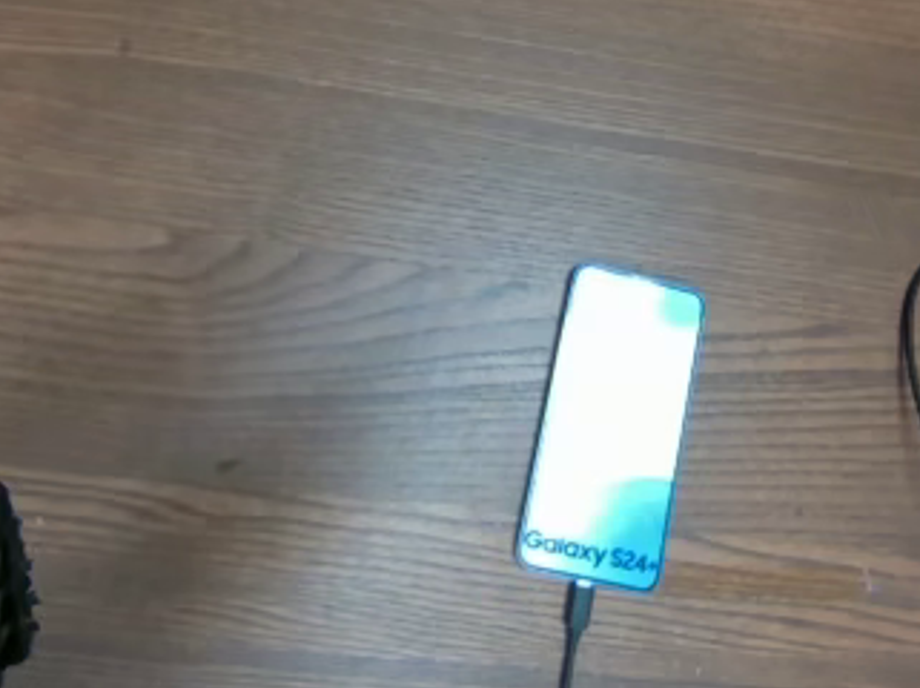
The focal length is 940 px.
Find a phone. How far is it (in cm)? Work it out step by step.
Position in the image: (626, 362)
Edges: (585, 578), (640, 276)
Apparent span = sqrt((640 - 585)^2 + (578 - 276)^2) = 307 px
True span: about 15.7 cm
Distance from the camera = focal length * true span / apparent span = 940 * 15.7 / 307 = 48.1 cm
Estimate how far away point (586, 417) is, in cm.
48.4
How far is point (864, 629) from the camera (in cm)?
49.6
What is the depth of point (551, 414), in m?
0.482
